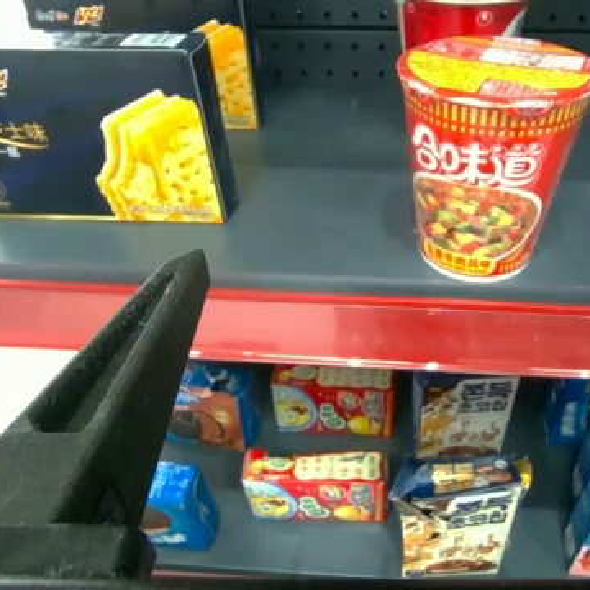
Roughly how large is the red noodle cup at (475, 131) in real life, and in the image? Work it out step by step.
True size ≈ 12.0 cm
Endpoints: (423, 256), (514, 38)
Size in the image = √((514 − 423)² + (256 − 38)²) = 236 px
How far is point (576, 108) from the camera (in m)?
0.23
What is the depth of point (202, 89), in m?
0.28
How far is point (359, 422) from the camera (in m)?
0.65
